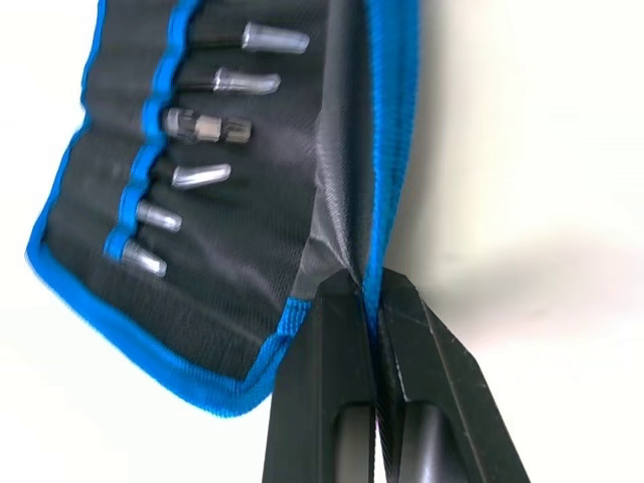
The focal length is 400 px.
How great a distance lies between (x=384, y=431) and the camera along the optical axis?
68 millimetres

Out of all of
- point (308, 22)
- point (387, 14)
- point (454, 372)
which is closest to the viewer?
point (454, 372)

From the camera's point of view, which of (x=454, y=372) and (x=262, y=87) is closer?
(x=454, y=372)

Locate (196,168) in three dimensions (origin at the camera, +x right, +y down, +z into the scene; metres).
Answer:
(-0.042, -0.024, 0.132)

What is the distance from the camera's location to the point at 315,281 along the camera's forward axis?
0.324 feet

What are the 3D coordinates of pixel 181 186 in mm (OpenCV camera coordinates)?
(-48, -18, 134)

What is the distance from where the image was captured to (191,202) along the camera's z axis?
0.432ft

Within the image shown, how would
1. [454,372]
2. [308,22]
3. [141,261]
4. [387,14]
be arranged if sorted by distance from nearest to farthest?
[454,372] → [387,14] → [308,22] → [141,261]

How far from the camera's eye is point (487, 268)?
9.0 cm

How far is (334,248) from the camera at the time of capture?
0.301 ft

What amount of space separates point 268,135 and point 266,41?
2.9cm

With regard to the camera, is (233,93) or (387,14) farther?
(233,93)

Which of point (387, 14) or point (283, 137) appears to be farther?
point (283, 137)

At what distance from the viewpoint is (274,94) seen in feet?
0.39

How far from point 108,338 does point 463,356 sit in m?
0.13

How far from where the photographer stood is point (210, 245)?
124 millimetres

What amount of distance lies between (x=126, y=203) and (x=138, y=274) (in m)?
0.03

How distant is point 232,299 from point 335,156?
0.06 meters

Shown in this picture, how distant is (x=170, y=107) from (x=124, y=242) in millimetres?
53

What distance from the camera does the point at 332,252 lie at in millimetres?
93

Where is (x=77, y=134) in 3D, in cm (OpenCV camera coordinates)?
(-10.9, -4.7, 17.5)

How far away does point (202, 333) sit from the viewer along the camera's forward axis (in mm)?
123
